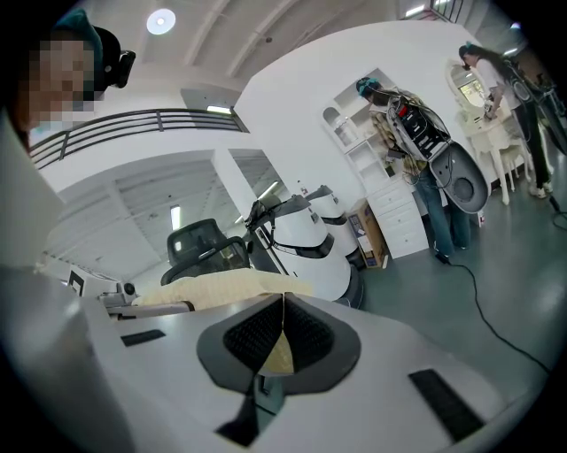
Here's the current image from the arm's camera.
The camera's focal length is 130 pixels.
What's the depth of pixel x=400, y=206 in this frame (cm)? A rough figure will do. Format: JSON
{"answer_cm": 98}
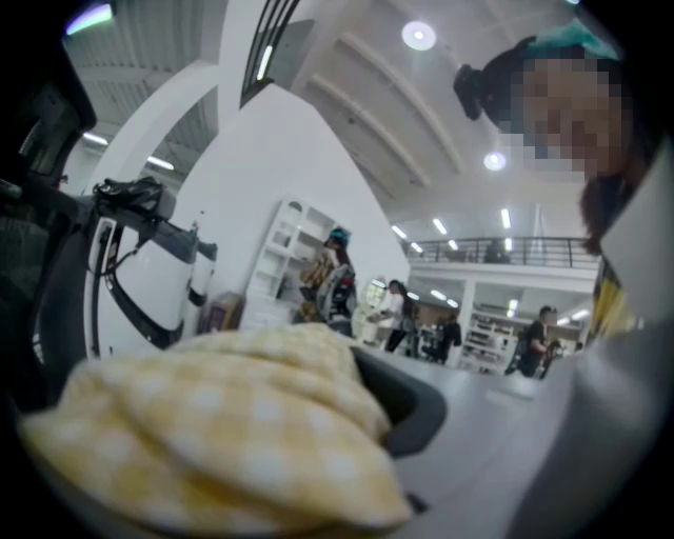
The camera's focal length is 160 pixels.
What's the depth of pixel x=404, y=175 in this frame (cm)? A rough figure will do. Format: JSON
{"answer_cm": 545}
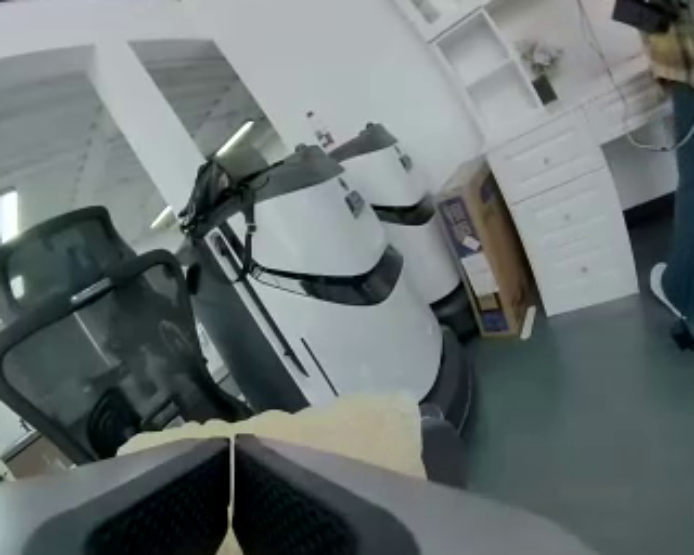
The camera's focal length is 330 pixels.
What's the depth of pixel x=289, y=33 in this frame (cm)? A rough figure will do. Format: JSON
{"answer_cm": 170}
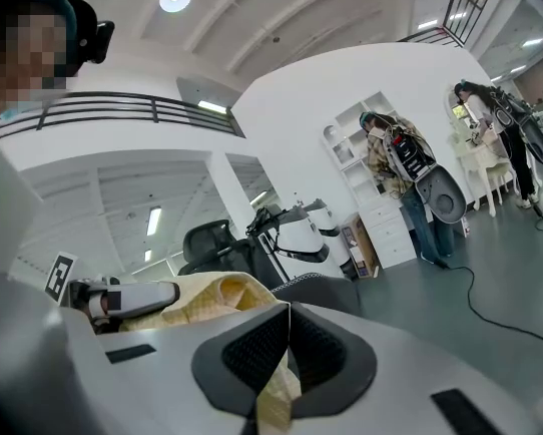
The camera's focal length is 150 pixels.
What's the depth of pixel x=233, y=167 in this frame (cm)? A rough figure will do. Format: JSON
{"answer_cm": 294}
